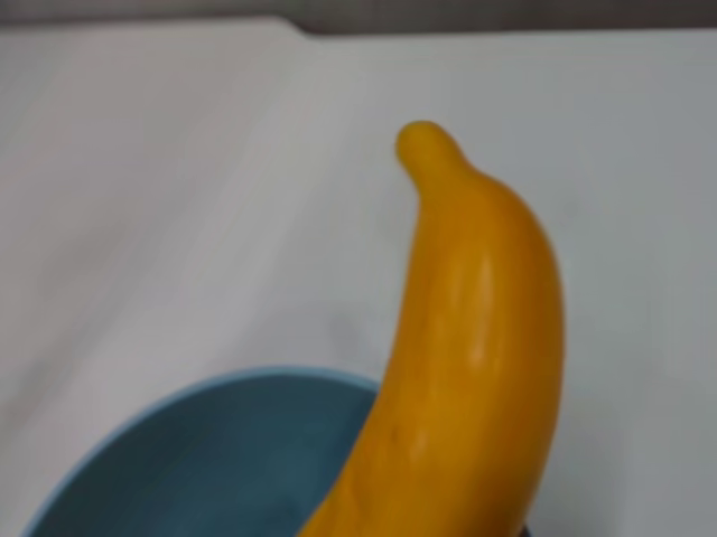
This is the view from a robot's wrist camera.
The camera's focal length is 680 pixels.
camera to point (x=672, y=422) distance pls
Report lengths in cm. around 26 centimeters
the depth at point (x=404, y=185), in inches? around 15 inches
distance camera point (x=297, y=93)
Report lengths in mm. around 470 millimeters
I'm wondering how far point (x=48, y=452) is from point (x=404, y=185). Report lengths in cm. around 23 centimeters
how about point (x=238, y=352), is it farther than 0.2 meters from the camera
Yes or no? yes
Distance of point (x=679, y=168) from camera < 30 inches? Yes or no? yes
